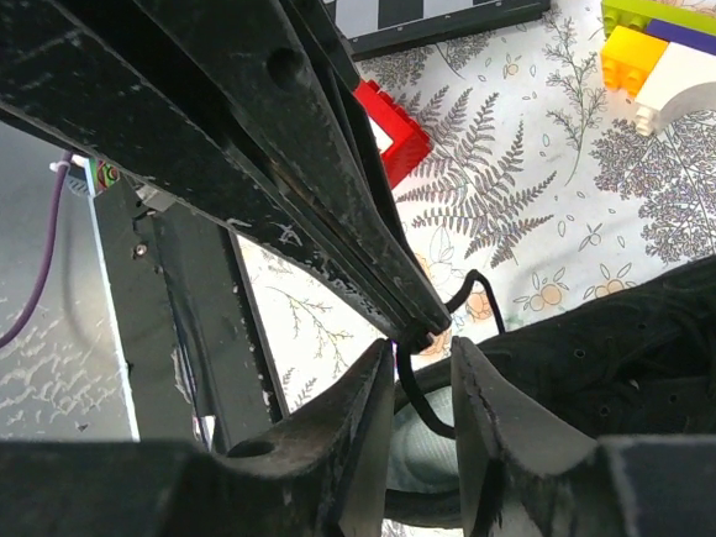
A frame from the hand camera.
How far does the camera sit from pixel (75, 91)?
9.9 centimetres
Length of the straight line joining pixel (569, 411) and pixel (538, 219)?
15.4 centimetres
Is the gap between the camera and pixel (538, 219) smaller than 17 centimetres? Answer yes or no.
no
